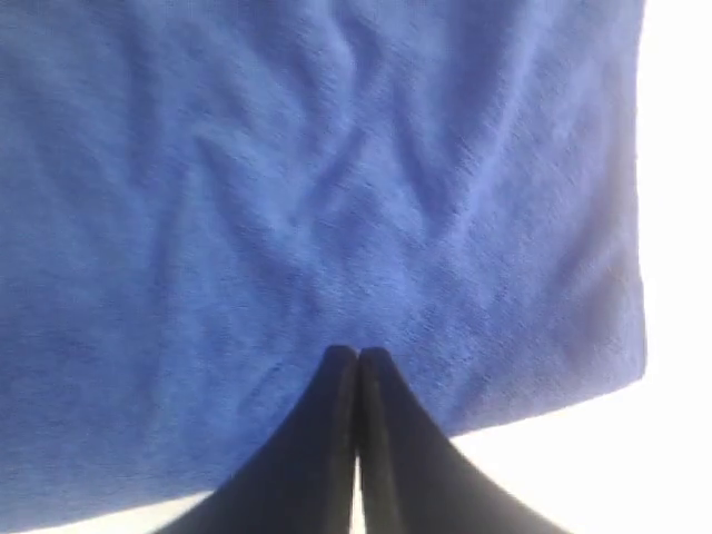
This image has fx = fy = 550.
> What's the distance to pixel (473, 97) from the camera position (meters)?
0.174m
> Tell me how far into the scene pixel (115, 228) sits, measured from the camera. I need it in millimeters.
150mm
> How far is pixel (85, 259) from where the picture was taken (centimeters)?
14.9cm
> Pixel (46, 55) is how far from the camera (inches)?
5.4in
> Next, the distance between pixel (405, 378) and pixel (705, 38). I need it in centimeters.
18.1cm
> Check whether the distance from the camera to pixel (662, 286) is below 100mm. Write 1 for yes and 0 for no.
0
